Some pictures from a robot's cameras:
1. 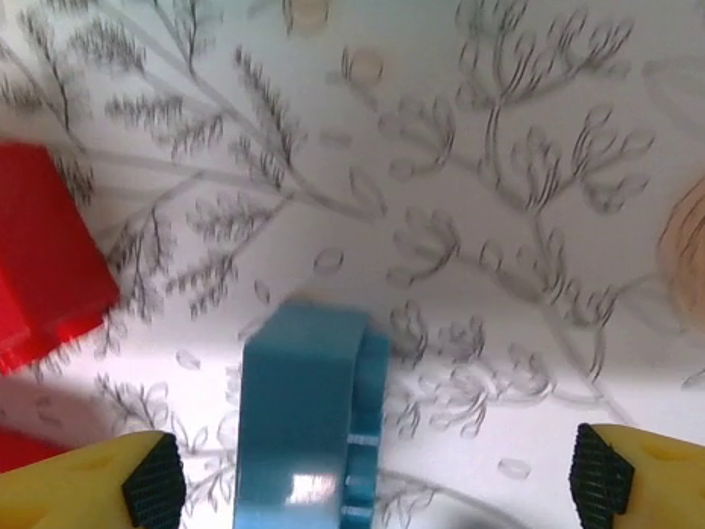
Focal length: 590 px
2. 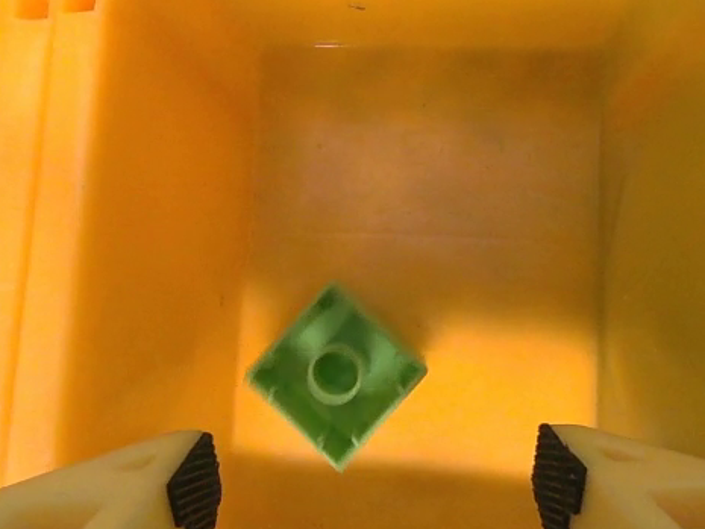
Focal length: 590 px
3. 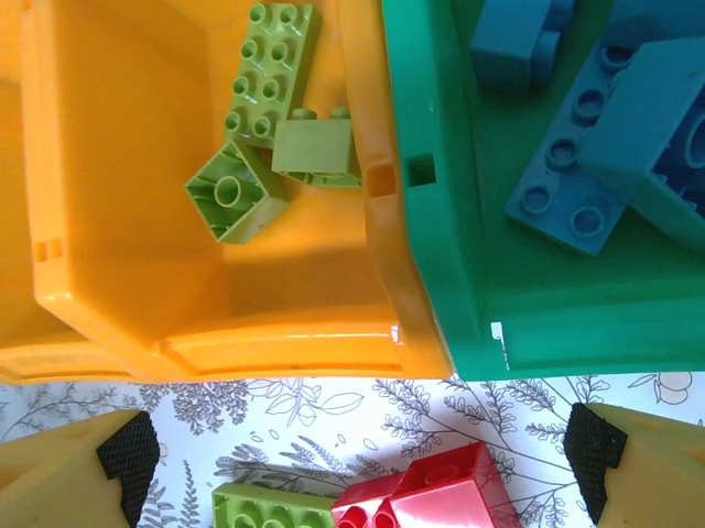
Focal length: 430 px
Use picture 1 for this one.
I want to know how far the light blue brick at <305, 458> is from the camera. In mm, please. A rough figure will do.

101 mm.

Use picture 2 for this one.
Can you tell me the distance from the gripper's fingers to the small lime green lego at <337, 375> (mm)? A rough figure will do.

48 mm.

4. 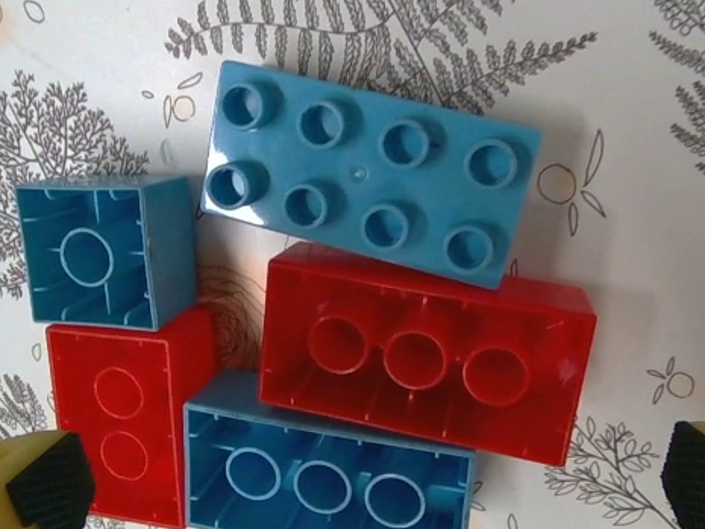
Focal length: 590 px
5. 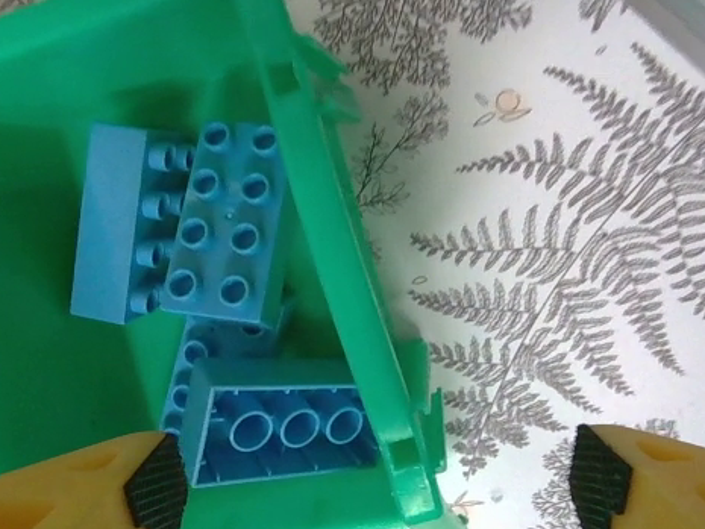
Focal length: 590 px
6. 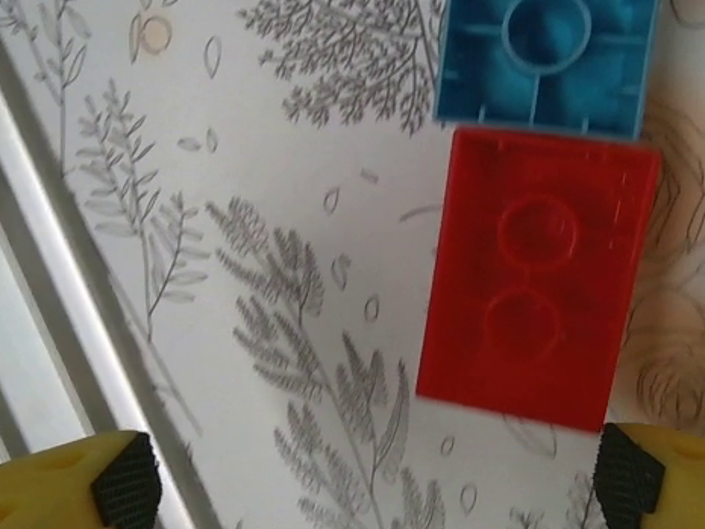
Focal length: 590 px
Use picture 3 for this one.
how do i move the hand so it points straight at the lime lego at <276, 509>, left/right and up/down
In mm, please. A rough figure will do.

Left: 36 mm / down: 107 mm.

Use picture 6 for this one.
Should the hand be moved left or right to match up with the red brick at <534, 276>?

Right.

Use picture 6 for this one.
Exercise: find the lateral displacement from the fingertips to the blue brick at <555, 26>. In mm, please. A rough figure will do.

Right: 29 mm.

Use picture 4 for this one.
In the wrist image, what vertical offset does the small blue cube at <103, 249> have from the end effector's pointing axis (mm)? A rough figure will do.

Up: 10 mm.

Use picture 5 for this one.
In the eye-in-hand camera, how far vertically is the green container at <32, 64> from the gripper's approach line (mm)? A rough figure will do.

Up: 47 mm.

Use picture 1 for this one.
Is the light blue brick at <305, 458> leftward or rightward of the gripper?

Left.

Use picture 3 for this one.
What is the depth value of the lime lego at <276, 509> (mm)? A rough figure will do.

189 mm.

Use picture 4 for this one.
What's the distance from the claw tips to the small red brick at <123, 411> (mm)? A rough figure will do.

72 mm.

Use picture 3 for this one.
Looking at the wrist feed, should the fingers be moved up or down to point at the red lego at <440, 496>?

Down.

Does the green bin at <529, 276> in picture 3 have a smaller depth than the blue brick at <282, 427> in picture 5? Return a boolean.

True

